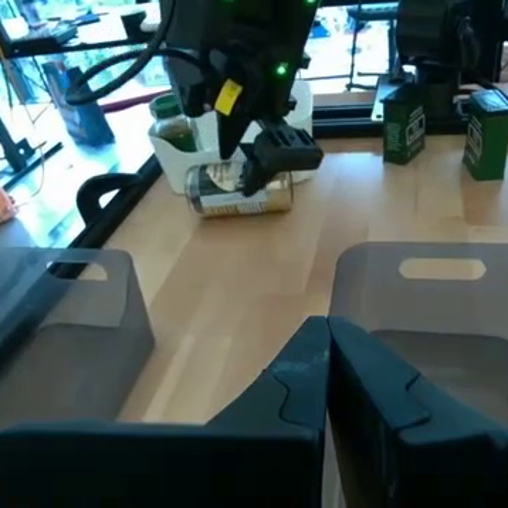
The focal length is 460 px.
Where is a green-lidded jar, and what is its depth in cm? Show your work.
Location: (173, 127)
Edges: (155, 122), (193, 122)
Apparent span = 193 - 155 = 38 px
Physical span ~ 4.3 cm
Distance from the camera = focal length * physical span / apparent span = 460 * 4.3 / 38 = 52.1 cm
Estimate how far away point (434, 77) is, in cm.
56.7
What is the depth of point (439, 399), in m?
0.07
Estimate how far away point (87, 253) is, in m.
0.36
